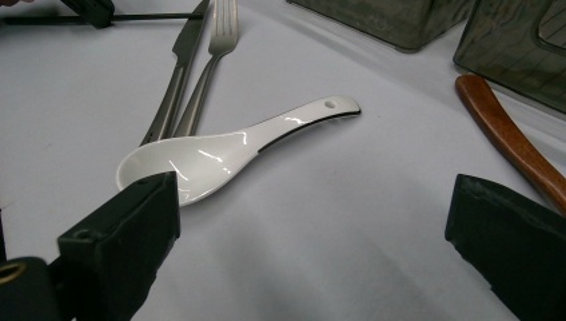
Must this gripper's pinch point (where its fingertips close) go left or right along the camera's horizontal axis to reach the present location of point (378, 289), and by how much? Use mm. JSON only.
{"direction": "right", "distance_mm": 28}

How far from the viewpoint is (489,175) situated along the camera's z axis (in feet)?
0.449

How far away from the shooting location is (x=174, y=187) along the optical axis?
8.1cm

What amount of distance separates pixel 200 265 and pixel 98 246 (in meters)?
0.080

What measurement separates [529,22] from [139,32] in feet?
0.970

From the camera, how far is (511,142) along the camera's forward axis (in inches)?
5.55

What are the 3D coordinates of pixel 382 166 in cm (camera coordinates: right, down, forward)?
(5.1, 0.3, 14.8)

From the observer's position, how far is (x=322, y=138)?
0.539 ft

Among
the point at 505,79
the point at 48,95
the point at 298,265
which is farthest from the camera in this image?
the point at 48,95

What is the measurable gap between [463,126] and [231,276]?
142 mm

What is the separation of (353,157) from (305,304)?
76 millimetres

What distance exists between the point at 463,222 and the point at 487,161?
82mm

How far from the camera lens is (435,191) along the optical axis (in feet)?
0.443

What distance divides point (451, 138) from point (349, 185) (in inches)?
2.46

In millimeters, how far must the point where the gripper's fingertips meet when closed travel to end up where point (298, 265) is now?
39

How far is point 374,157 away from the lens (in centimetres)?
15.2

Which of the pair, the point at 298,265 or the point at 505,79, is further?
the point at 505,79

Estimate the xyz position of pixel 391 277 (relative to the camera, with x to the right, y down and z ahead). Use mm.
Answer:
(43, 46, 114)

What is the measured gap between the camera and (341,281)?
116mm

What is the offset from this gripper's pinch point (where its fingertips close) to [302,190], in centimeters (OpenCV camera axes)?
(0.1, 0.8, 3.2)

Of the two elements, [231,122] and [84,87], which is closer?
[231,122]

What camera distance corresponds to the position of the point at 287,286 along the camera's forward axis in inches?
4.60

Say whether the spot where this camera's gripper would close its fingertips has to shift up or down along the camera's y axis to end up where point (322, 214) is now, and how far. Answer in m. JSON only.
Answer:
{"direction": "down", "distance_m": 0.019}

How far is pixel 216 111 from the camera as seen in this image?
18.9 centimetres

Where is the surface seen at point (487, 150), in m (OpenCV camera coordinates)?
(0.104, -0.005, 0.146)

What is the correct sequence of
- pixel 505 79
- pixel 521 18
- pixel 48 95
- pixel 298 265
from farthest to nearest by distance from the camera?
pixel 48 95 > pixel 505 79 > pixel 521 18 > pixel 298 265
